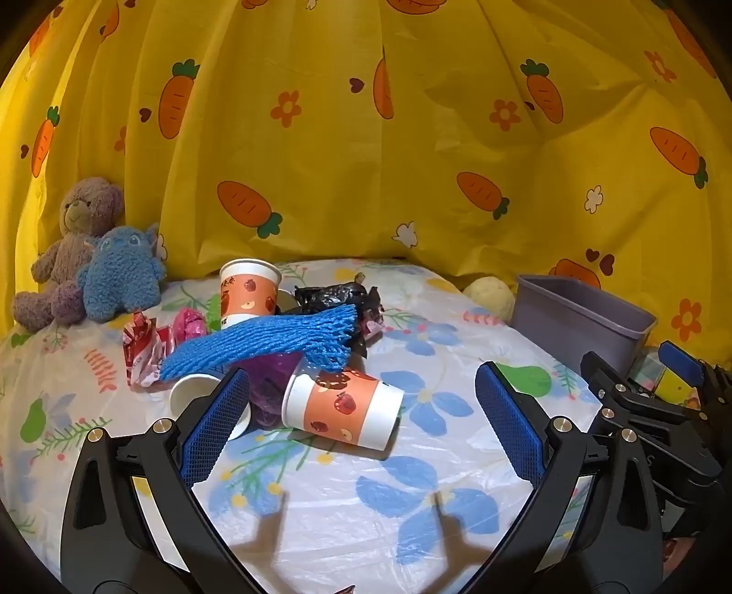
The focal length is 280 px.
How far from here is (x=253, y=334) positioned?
19.1cm

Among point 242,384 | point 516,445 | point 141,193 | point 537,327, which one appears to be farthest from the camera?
point 141,193

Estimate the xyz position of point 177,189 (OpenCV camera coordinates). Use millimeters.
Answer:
(-333, -184, 398)

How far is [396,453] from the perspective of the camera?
19.7cm

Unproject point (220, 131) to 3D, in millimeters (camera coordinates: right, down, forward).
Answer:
(-287, -324, 443)

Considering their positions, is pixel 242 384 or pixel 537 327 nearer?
pixel 242 384

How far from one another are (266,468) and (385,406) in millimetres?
105

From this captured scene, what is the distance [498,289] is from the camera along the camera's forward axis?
54.9 centimetres

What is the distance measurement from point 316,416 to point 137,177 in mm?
585

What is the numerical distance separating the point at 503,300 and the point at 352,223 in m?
0.356

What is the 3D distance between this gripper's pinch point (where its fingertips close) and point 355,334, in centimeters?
14.7

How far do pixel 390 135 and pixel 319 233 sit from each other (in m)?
0.248

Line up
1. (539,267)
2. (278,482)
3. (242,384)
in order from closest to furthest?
(242,384) < (278,482) < (539,267)

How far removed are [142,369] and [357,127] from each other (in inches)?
19.45

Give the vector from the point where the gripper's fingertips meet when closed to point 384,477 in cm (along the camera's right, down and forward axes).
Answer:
(1.7, 10.5, 4.4)

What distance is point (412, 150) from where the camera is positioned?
0.539m

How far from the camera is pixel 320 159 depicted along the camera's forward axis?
1.598 feet

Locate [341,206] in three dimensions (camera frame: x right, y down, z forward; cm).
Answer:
(-4.0, -16.6, 52.9)

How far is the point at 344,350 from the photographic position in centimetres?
19.1

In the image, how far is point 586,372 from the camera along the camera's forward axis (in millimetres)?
127

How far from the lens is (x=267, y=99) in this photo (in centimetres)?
45.9

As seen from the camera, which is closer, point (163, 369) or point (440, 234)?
point (163, 369)

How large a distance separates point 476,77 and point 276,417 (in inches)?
28.80

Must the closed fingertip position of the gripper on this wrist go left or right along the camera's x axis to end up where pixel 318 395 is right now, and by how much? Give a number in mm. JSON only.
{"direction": "left", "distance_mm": 31}

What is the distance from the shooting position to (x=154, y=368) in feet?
0.757

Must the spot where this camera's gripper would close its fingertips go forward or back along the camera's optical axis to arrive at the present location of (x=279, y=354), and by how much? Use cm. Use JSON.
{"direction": "forward", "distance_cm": 7.4}

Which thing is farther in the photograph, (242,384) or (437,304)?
(437,304)
